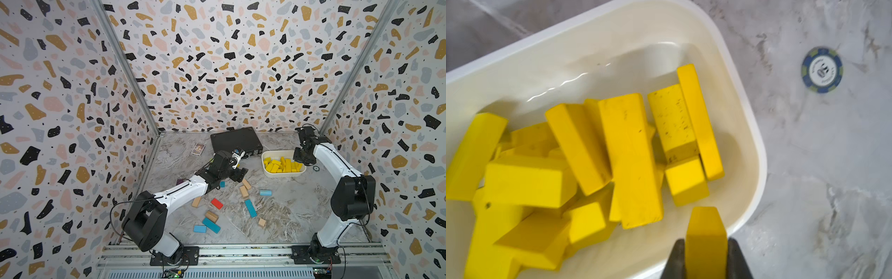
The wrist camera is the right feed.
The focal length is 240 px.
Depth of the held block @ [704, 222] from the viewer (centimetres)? 8.9 cm
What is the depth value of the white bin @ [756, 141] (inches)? 6.0 in
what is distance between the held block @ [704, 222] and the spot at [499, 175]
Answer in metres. 0.155 m
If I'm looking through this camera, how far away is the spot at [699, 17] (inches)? 5.7 in
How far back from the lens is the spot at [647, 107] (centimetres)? 21.8 cm
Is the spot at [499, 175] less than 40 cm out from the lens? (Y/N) Y
